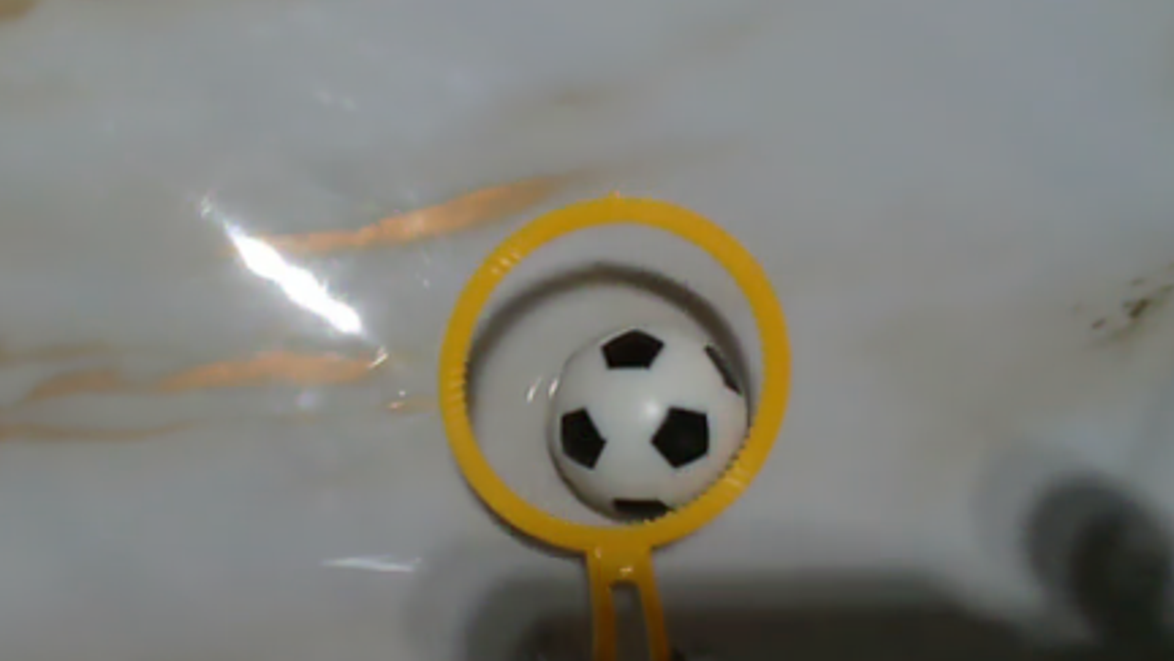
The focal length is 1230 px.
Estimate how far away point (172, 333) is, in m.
0.242
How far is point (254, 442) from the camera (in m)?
0.241
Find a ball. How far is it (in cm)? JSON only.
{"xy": [648, 436], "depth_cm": 20.8}
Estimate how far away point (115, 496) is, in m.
0.240
